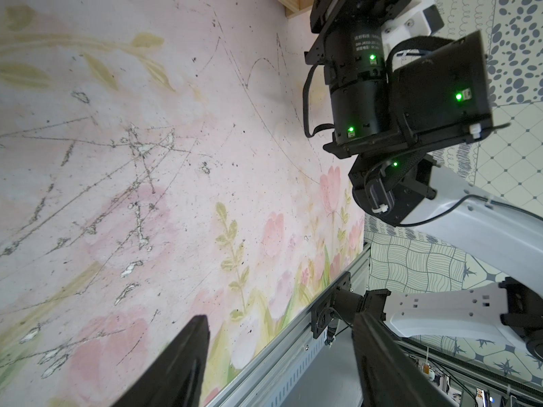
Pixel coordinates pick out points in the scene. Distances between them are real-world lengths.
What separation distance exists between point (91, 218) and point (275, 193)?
222 mm

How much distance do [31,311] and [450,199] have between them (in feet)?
1.126

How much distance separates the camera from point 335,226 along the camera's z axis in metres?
0.537

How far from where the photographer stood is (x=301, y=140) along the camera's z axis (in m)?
0.386

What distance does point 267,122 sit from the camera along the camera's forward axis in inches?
12.49

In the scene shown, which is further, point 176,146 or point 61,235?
point 176,146

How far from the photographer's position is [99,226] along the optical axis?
183 millimetres

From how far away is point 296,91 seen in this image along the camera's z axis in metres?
0.361

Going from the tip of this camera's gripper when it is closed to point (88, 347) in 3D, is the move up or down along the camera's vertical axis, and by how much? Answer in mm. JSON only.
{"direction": "down", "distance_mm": 56}

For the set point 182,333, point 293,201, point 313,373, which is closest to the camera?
point 182,333

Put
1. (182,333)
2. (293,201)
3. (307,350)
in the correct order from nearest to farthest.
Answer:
1. (182,333)
2. (293,201)
3. (307,350)

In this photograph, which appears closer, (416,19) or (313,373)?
(416,19)

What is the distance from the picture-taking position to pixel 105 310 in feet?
0.632

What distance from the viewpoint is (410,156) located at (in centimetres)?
20.8

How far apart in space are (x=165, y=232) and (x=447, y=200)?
0.272 meters

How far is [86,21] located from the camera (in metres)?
0.162

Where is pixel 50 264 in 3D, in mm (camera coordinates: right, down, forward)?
(-151, 39, 164)

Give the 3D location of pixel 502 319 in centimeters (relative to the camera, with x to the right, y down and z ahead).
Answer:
(28.2, 13.2, 26.9)

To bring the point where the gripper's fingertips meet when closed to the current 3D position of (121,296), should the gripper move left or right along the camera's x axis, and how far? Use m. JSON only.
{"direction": "left", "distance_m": 0.130}

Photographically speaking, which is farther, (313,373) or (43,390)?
(313,373)

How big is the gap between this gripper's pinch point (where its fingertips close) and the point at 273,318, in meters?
0.306

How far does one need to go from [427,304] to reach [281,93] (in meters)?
0.383

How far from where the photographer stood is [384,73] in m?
0.205

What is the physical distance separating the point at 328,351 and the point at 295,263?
11.76 inches

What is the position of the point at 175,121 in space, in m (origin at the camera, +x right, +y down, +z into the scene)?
(-0.090, -0.073, 0.219)

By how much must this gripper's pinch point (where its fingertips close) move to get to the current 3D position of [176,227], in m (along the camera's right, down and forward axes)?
(-0.098, -0.027, 0.135)

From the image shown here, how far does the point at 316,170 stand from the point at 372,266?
1.709 ft
